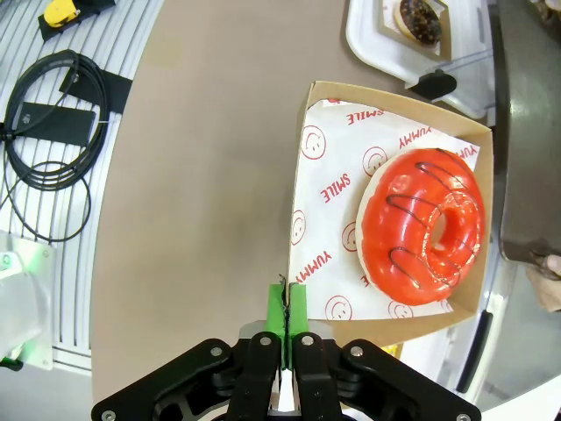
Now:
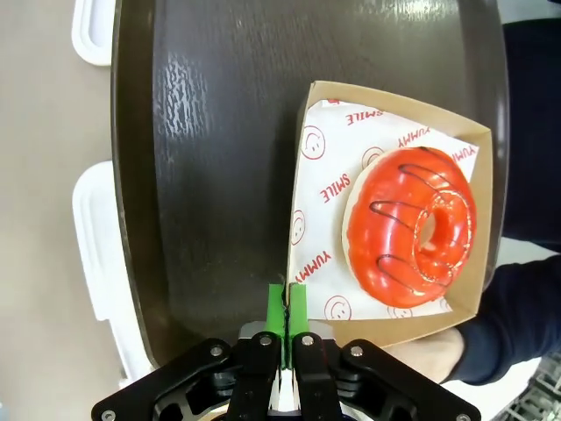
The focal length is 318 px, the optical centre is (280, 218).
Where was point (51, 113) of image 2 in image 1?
[312, 76]
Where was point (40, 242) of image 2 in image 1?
[267, 176]
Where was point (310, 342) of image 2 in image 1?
on the gripper
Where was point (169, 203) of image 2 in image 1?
[502, 146]
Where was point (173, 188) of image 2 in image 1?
[503, 139]
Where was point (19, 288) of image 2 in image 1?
[218, 214]
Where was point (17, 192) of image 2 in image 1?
[259, 123]
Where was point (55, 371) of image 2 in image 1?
[208, 319]
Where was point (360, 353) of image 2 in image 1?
on the gripper
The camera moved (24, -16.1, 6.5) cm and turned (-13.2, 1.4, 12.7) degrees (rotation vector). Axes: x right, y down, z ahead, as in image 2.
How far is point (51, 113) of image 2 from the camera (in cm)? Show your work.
Match in image 1: (312, 76)
Lens distortion: too large to triangulate
Depth: about 27.8 cm
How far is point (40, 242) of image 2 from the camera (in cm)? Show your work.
Match in image 1: (267, 176)
Lens distortion: too large to triangulate
Depth: about 30.2 cm
